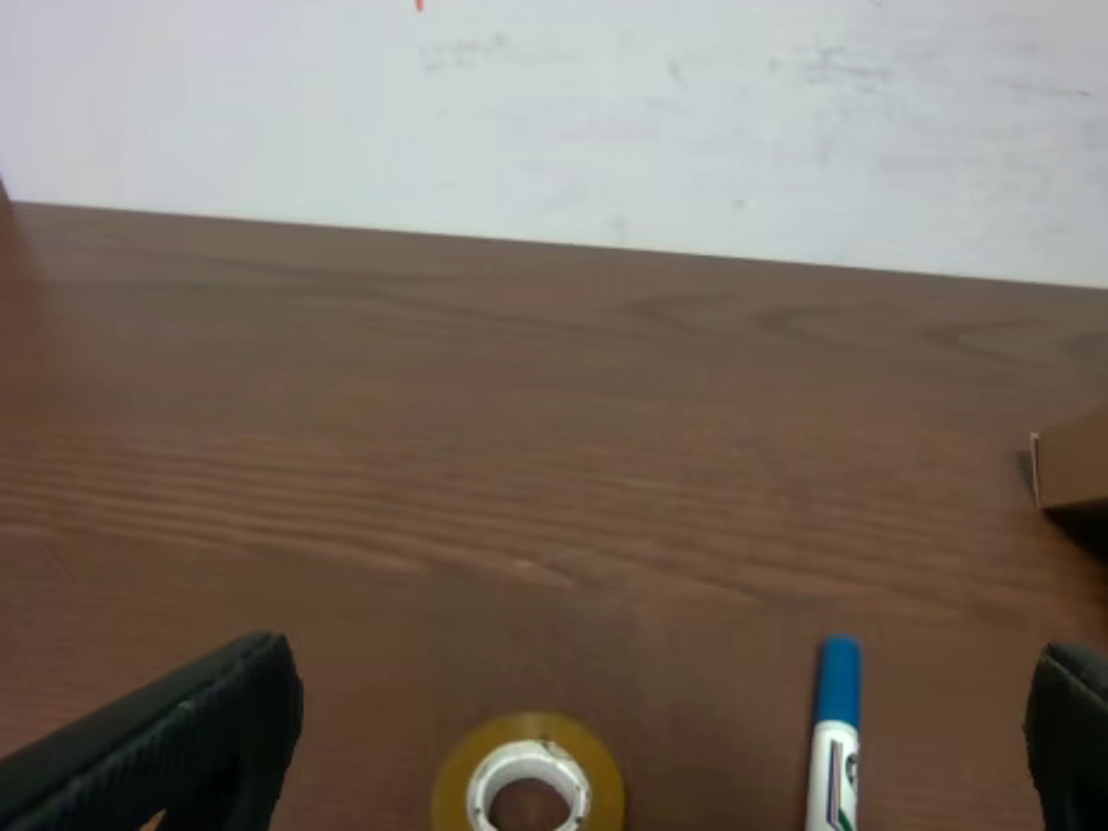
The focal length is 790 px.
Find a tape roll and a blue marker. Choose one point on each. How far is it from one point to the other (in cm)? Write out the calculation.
Tape roll: pixel (540, 747), depth ≈ 23.8 cm
Blue marker: pixel (834, 735), depth ≈ 25.0 cm
Gap in the image plane ≈ 9.2 cm
Depth gap = 25.0 - 23.8 = 1.2 cm
Total distance = √(gap in the image plane² + depth gap²) = √(9.2² + 1.2²) = 9.3 cm
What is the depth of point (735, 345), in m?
0.49
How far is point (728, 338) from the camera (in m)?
0.50
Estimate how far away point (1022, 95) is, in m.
0.51
